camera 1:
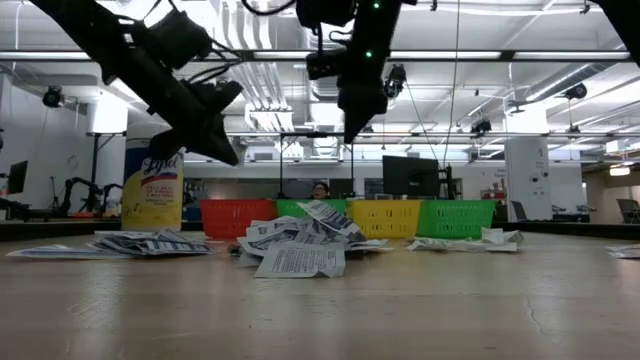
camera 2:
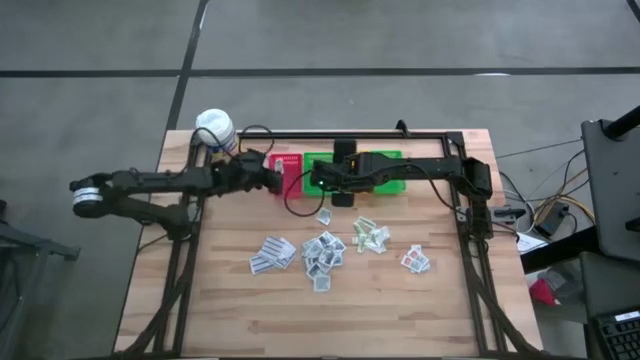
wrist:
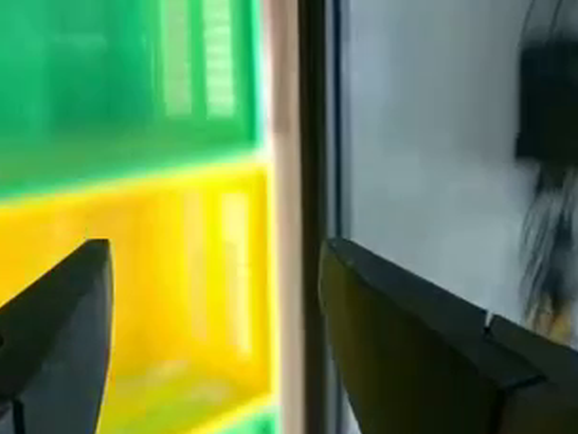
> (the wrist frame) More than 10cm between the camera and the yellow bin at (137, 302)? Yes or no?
Yes
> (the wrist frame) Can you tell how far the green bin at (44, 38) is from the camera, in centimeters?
24cm
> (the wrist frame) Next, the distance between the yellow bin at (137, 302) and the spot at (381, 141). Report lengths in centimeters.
172cm
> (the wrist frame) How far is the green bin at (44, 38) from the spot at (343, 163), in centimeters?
19cm
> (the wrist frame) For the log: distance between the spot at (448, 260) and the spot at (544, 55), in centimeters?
83cm
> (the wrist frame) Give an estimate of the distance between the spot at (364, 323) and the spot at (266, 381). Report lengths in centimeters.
20cm
